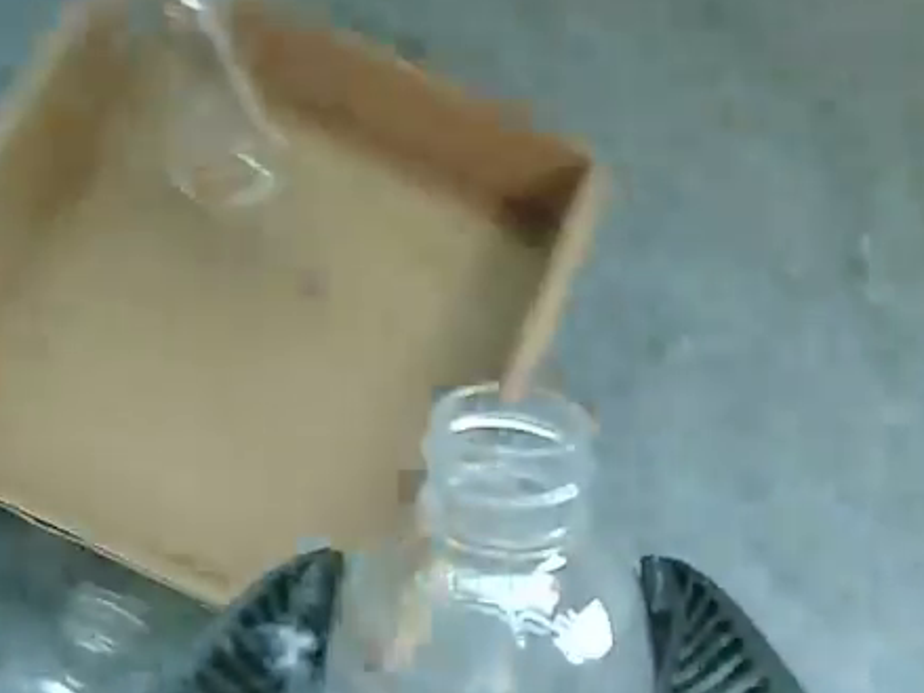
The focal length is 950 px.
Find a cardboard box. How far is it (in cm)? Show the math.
Pixel: (177, 390)
Endpoints: (101, 550), (352, 37)
Size in the image = √((352 − 101)² + (550 − 37)²) = 571 px
Physical size ≈ 15.6 cm
Depth = focal length × physical size / size in the image = 950 × 15.6 / 571 = 26.0 cm
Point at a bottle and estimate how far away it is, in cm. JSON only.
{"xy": [219, 137], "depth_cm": 30.1}
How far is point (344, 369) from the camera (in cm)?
29.1
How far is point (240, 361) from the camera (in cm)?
28.7
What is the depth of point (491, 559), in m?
0.11
